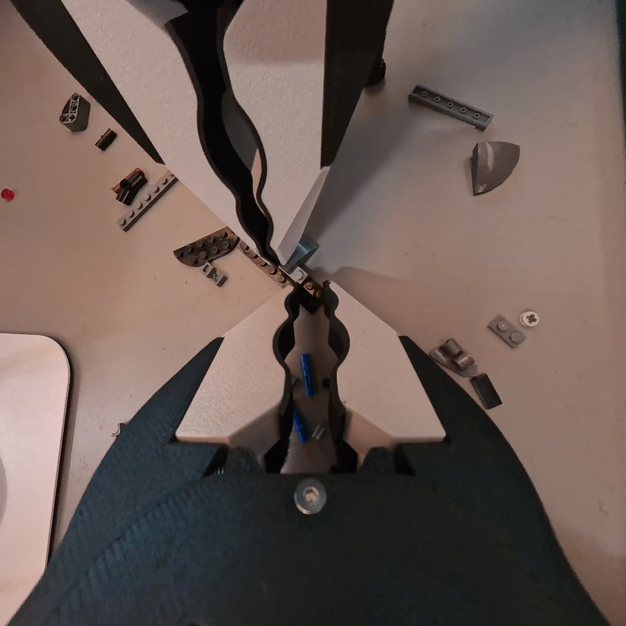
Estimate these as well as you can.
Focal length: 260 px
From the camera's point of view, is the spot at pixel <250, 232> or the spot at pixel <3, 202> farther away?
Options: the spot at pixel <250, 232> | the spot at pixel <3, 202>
the spot at pixel <3, 202>
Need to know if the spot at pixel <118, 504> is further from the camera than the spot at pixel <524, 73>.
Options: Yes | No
No
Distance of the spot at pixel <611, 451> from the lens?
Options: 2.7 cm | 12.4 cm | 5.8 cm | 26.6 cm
12.4 cm
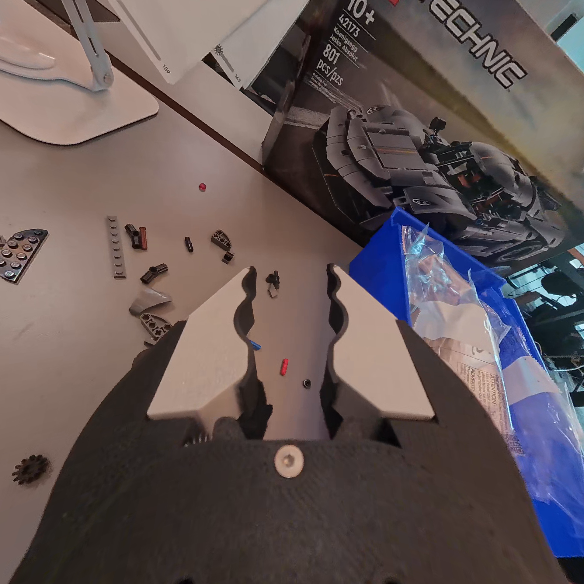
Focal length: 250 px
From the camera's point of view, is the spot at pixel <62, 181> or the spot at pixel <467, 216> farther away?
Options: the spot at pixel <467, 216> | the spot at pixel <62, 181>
the spot at pixel <467, 216>
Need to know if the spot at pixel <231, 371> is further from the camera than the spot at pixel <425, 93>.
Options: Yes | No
No
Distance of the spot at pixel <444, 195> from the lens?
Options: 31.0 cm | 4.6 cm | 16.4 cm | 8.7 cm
31.0 cm
